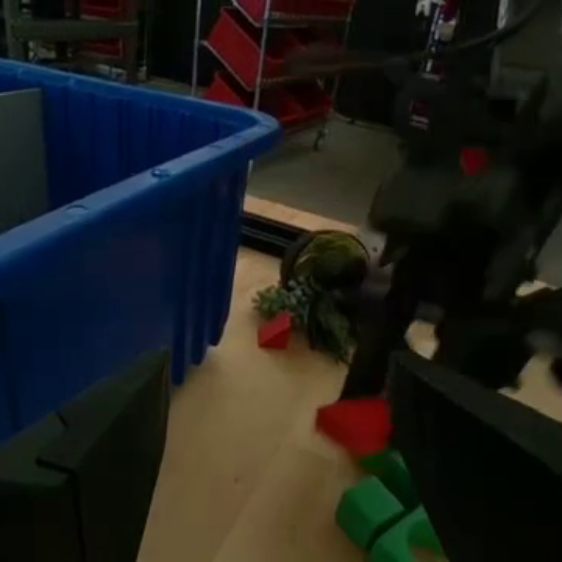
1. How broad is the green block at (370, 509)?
1.6 in
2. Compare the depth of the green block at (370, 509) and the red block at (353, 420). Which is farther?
the green block
